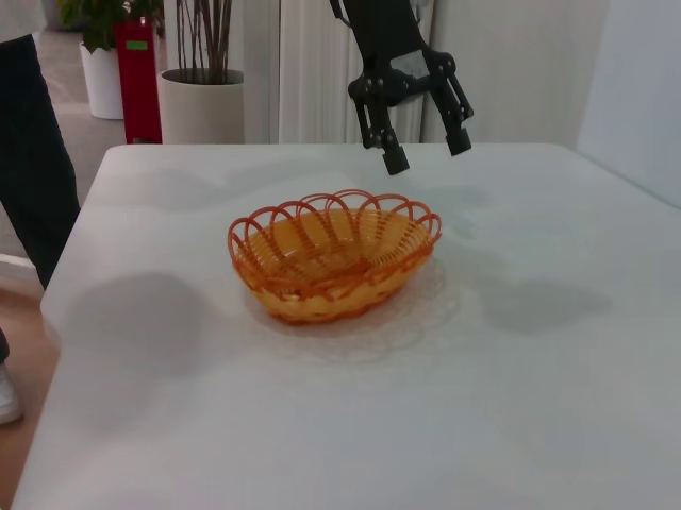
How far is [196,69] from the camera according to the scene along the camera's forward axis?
2.60 metres

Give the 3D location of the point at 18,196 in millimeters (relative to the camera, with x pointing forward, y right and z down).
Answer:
(1225, -619, -114)

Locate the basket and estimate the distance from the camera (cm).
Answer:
(334,253), 53.3 cm

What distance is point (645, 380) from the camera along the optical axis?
0.41 metres

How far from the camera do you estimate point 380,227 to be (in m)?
0.53

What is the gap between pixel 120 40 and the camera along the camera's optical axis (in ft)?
8.82

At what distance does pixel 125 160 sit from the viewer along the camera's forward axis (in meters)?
0.75

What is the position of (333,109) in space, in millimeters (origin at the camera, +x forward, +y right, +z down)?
(1840, -40, -419)

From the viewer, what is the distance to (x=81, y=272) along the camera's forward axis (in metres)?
0.50

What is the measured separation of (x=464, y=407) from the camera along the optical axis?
0.38 m

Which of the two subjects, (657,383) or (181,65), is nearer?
(657,383)

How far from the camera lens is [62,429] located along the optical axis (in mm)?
341

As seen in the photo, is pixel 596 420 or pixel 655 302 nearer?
pixel 596 420

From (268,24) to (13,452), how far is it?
157.1cm

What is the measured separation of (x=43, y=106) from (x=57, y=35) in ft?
12.19

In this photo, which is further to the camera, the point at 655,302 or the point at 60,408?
the point at 655,302

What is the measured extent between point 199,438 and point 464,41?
124.6cm

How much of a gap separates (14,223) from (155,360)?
1023 millimetres
